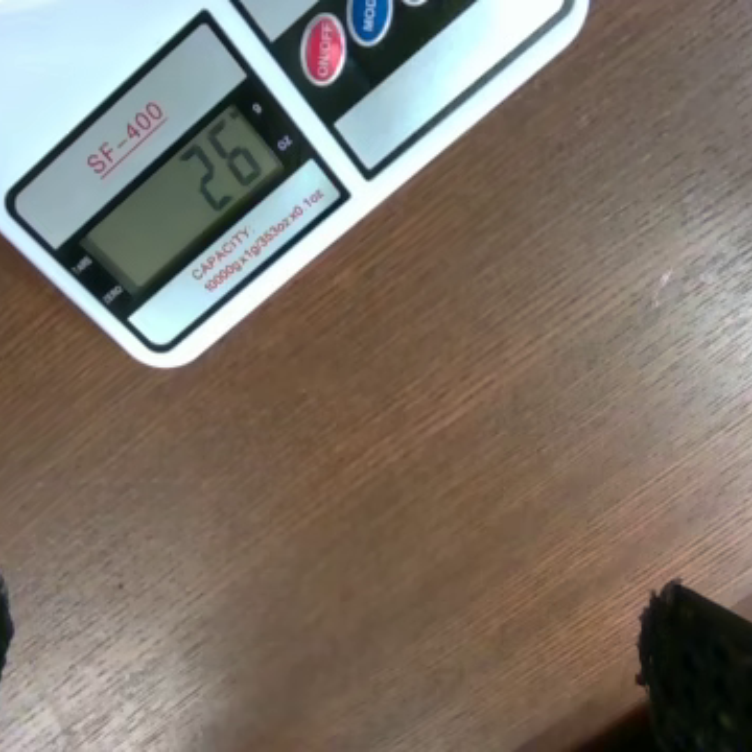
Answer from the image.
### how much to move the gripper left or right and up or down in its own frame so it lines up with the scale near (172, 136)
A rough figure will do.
Move the gripper 4 centimeters to the left and 5 centimeters up.

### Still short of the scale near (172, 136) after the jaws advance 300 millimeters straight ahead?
no

